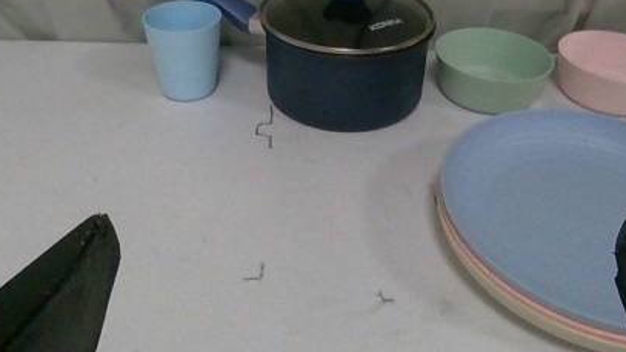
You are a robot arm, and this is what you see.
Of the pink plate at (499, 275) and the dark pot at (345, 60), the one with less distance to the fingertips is the pink plate.
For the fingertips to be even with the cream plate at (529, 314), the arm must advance eighteen centimetres.
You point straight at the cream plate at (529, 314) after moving thirteen centimetres to the right and twenty-four centimetres down.
